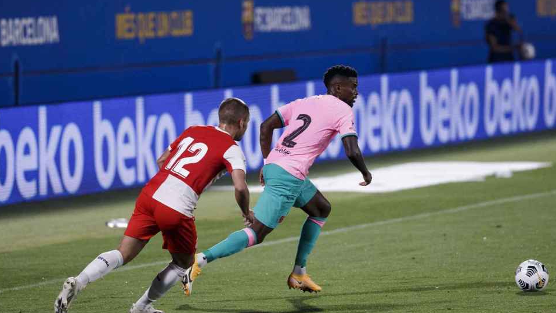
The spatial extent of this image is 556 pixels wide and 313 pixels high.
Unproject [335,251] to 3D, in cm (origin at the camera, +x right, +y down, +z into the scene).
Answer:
(55, 90, 2284)

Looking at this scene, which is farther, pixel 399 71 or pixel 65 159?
pixel 399 71

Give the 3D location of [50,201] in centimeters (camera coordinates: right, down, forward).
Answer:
(-290, 58, 3077)

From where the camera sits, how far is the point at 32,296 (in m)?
18.8

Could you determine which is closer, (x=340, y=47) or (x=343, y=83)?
(x=343, y=83)

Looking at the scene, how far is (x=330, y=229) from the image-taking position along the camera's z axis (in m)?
25.8

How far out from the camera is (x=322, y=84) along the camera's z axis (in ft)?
123

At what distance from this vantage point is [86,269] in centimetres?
1589

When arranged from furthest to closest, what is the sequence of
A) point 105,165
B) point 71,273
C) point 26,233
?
point 105,165, point 26,233, point 71,273

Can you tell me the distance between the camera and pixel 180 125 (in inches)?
1296

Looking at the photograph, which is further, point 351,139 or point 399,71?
point 399,71

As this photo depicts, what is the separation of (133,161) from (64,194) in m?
1.93

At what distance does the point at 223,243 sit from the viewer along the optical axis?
667 inches

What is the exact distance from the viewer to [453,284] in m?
19.2

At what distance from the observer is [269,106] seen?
3575 centimetres

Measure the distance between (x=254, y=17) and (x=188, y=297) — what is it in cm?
2361

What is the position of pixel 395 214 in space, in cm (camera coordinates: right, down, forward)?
(135, 66, 2759)

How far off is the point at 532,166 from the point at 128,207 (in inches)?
347

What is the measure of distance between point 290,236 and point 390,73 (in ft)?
53.3

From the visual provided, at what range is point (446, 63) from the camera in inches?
1949

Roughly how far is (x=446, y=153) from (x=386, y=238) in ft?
53.1

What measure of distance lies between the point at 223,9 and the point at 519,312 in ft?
79.4

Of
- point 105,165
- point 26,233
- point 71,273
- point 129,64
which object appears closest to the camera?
point 71,273
